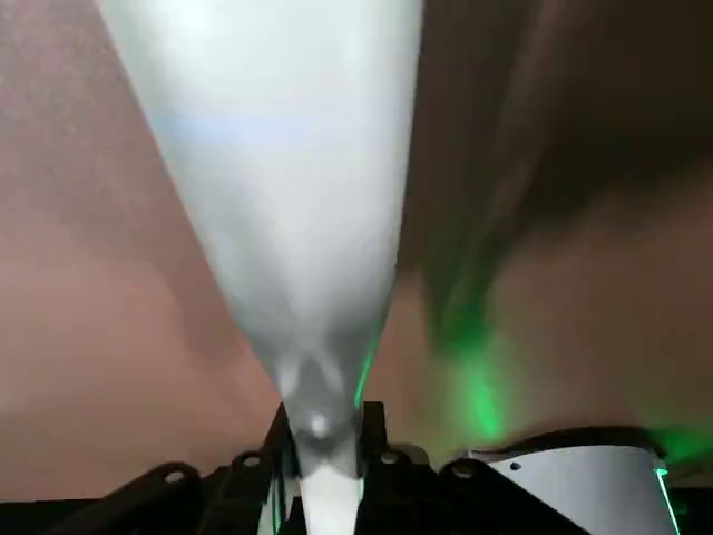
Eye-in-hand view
### So which is further, the spot at [30, 40] or the spot at [87, 475]? Answer in a sentence.
Depth comparison of the spot at [30, 40] and the spot at [87, 475]: the farther is the spot at [87, 475].

### At what distance from the camera does the spot at [651, 224] appear? [millimeters] Answer in a sentence.
From the viewpoint of this photo, the spot at [651, 224] is 165 millimetres away.

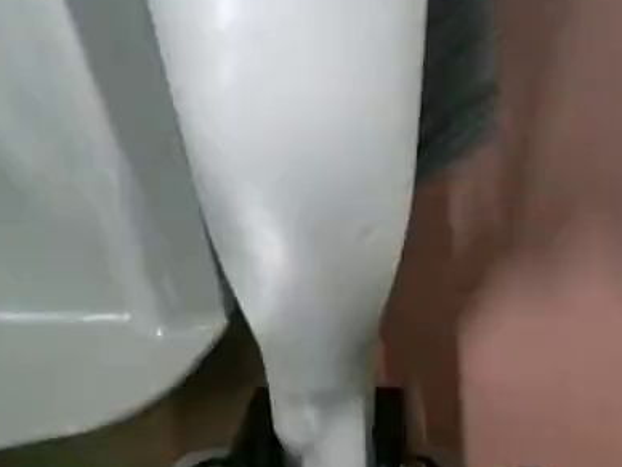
### So which is further, the spot at [308, 183] or the spot at [220, 389]? Answer in a sentence.
Depth comparison of the spot at [308, 183] and the spot at [220, 389]: the farther is the spot at [220, 389].

### At what distance from the camera does the spot at [422, 361] appear? [millimeters] Answer in a sentence.
From the viewpoint of this photo, the spot at [422, 361] is 185 millimetres away.

